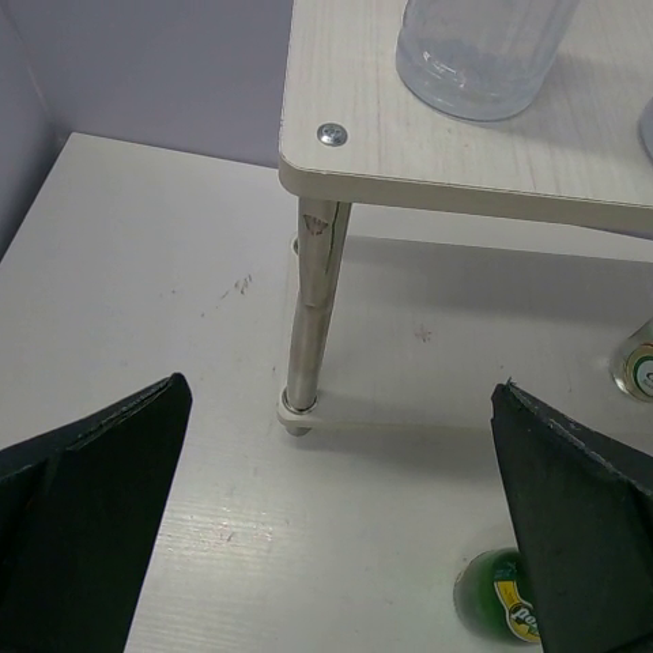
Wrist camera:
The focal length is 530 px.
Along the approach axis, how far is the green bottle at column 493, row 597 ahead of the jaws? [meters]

0.011 meters.

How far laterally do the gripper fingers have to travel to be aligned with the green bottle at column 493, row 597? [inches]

3.9 inches to the right.

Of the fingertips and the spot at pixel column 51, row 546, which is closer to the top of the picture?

The fingertips.

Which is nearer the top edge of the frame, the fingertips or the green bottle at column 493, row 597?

The fingertips.

